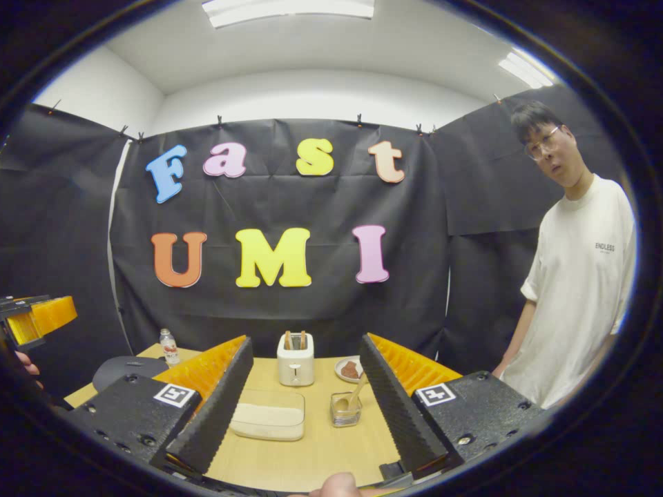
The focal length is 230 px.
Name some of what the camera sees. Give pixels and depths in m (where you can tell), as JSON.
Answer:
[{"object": "white shirt", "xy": [577, 290]}, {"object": "wire chopstick holder", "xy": [346, 408]}, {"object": "toaster", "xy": [295, 366], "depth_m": 0.618}, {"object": "bottle", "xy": [169, 346], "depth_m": 0.589}, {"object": "cooker", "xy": [125, 373]}]

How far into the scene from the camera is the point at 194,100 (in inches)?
35.10

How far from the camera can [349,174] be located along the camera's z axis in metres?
1.104

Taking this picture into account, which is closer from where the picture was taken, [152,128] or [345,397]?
[345,397]

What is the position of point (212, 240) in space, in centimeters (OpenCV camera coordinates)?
(-56.1, -4.6, 94.0)

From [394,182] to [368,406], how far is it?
117.2cm

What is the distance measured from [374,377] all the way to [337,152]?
120.3 cm

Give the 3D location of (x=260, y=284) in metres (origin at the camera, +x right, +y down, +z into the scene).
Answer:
(-0.330, 0.188, 0.979)

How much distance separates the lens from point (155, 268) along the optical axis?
81.2cm

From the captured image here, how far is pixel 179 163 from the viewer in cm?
87.2

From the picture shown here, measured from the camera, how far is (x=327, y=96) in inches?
45.31

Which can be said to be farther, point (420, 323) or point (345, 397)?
point (420, 323)

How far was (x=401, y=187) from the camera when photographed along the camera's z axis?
1137mm

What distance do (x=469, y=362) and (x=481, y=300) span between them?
1.199 feet

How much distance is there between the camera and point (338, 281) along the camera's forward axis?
3.391ft

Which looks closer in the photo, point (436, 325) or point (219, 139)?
point (219, 139)

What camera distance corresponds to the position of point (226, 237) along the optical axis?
962mm

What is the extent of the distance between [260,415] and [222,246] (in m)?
0.835
